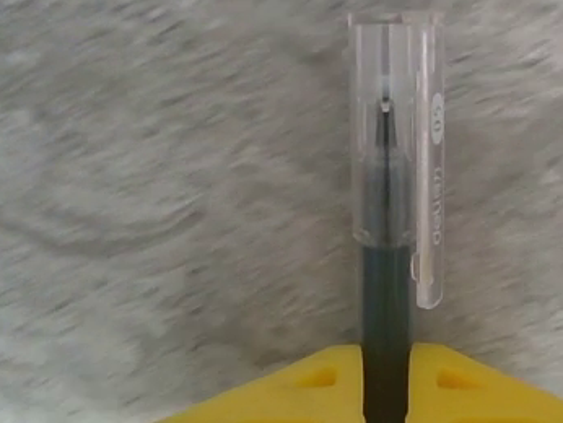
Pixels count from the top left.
How far is the marble table at (75, 78) from me, looking through this camera? Use a full sentence.
The range from the camera to the marble table at (75, 78) is 9.2 centimeters.

Range to the spot at (187, 90)? Use a full sentence.
The range from the camera to the spot at (187, 90) is 9.0 centimeters.

what depth is the spot at (196, 381) at
Use a full sentence.
Seen from the camera, the spot at (196, 381) lies at a depth of 10.2 centimeters.

Compute the depth of the spot at (67, 355) in camera coordinates. Use a full sentence.
From the lens, the spot at (67, 355) is about 10.3 centimeters away.

Give me the depth of the spot at (194, 152). Use a full sentence.
From the look of it, the spot at (194, 152) is 9.2 centimeters from the camera.

